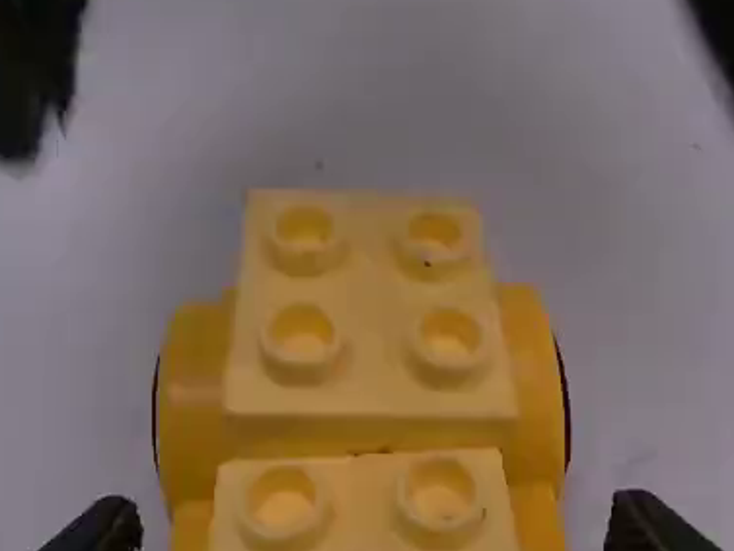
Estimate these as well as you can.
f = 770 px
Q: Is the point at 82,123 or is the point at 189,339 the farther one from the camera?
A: The point at 82,123
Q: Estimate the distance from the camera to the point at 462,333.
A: 0.093 m
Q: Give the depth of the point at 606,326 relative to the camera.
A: 0.151 m
